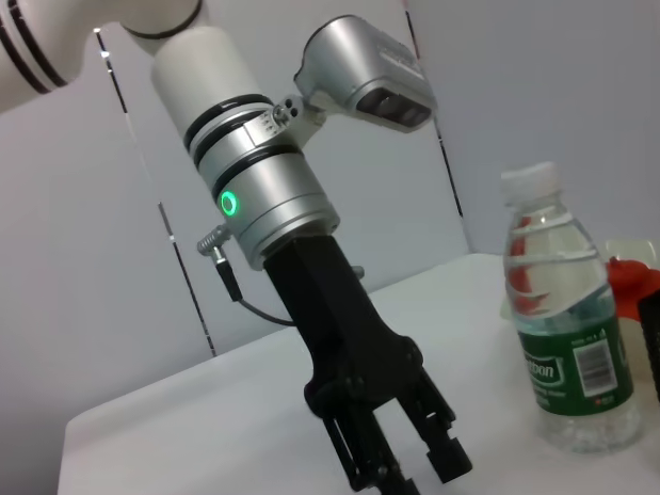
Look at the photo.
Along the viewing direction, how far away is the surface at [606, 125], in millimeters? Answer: 655 millimeters from the camera.
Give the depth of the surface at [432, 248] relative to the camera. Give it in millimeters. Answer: Roughly 953 millimeters.
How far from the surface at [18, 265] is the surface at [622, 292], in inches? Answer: Around 26.8 inches, point to point.
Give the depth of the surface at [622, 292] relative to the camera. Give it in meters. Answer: It's roughly 0.491 meters from the lens.
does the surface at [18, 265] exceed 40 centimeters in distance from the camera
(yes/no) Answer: Yes.
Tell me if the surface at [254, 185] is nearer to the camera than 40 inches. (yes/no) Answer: Yes.
